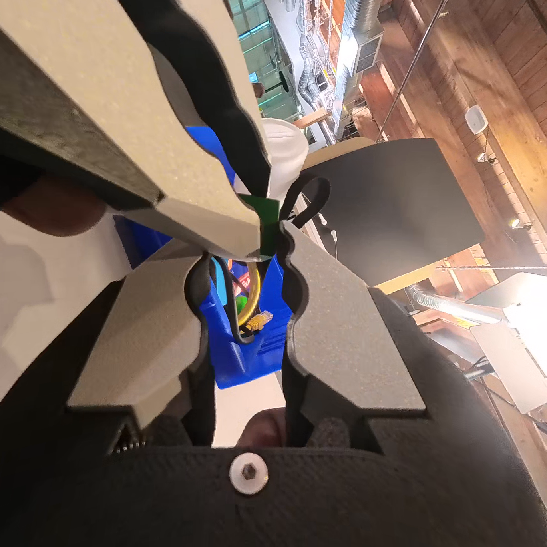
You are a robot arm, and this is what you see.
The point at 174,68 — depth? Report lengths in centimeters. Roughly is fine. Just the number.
9
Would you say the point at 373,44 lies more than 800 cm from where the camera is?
no
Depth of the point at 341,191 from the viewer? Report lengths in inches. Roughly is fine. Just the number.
27
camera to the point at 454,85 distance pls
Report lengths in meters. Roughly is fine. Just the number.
3.99
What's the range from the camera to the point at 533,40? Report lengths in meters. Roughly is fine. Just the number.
2.80
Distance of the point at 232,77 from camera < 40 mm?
no
